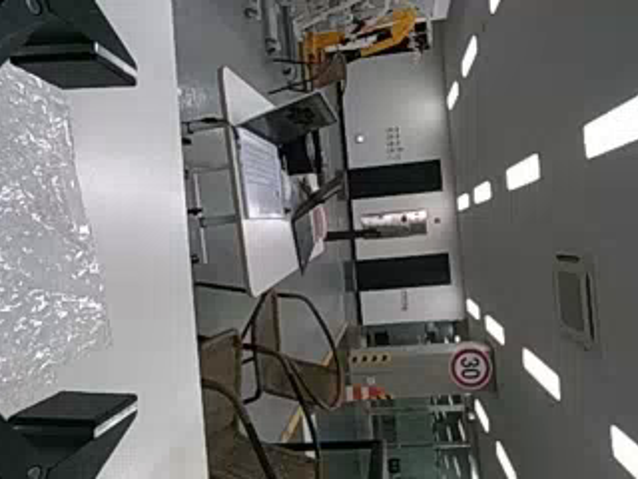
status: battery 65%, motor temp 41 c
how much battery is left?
65% left

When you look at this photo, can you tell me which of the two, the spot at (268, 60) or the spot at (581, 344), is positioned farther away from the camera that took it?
spot at (268, 60)

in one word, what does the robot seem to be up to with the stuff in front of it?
packing

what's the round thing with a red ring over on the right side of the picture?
it's a sign with the number 30 on it.

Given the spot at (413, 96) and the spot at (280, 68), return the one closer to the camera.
spot at (280, 68)

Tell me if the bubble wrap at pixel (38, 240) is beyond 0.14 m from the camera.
yes

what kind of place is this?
a big indoor workspace or lab

